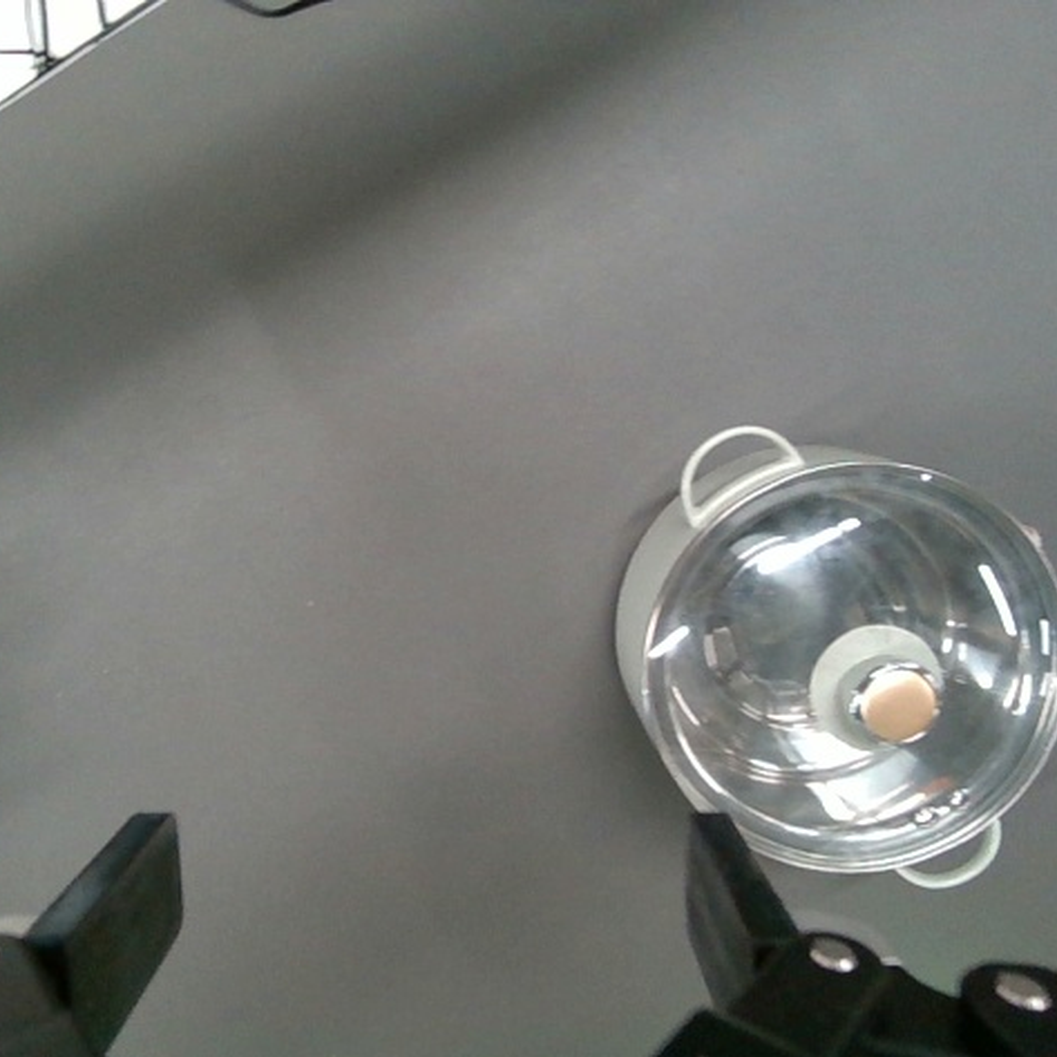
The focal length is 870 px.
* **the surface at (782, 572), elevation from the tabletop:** 26 millimetres
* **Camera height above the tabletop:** 614 millimetres
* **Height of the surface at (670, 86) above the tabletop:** 0 millimetres
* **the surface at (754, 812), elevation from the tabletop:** 123 millimetres
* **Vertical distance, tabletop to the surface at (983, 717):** 105 millimetres
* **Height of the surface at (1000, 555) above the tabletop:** 111 millimetres
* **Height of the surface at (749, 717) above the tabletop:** 37 millimetres
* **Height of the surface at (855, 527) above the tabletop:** 52 millimetres
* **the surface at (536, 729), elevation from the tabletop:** 0 millimetres
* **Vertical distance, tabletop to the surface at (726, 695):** 37 millimetres
